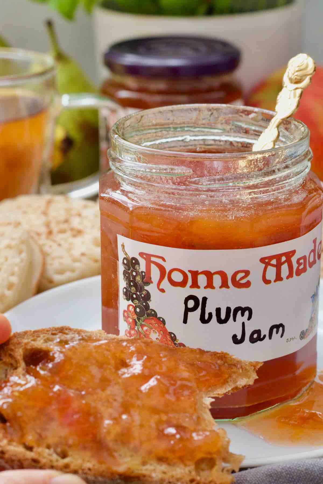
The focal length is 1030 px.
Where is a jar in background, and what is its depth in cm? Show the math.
Location: (168, 75)
Edge pixels: (101, 87), (239, 61)
Apparent size = sqrt((239 - 101)^2 + (87 - 61)^2) = 140 px
Physical size ≈ 7.0 cm
Distance = focal length * physical size / apparent size = 1030 * 7.0 / 140 = 51.5 cm
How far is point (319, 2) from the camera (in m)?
0.65
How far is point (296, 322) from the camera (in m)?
0.35
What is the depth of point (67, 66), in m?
0.60
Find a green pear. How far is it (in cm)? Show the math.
Location: (73, 122)
Edge pixels: (49, 21), (78, 179)
Apparent size = sqrt((78 - 49)^2 + (179 - 21)^2) = 161 px
Physical size ≈ 9.3 cm
Distance = focal length * physical size / apparent size = 1030 * 9.3 / 161 = 59.5 cm
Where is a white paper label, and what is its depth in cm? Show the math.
Location: (222, 296)
Edge pixels: (120, 293), (317, 299)
Apparent size = sqrt((317 - 120)^2 + (299 - 293)^2) = 197 px
Physical size ≈ 6.5 cm
Distance = focal length * physical size / apparent size = 1030 * 6.5 / 197 = 34.0 cm
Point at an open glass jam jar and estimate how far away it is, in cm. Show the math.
Location: (216, 242)
Edge pixels: (167, 109), (271, 404)
Apparent size = sqrt((271 - 167)^2 + (404 - 109)^2) = 313 px
Physical size ≈ 10.4 cm
Distance = focal length * physical size / apparent size = 1030 * 10.4 / 313 = 34.2 cm
